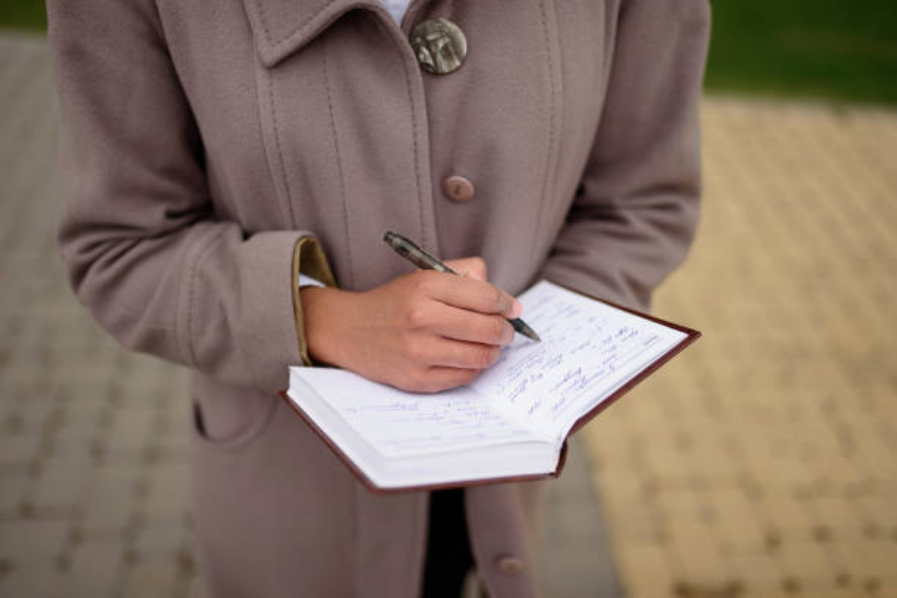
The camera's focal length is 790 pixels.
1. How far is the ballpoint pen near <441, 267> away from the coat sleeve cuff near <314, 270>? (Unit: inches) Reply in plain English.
I'd say 4.0 inches.
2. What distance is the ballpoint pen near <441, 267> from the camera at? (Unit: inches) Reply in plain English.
19.5 inches, roughly.
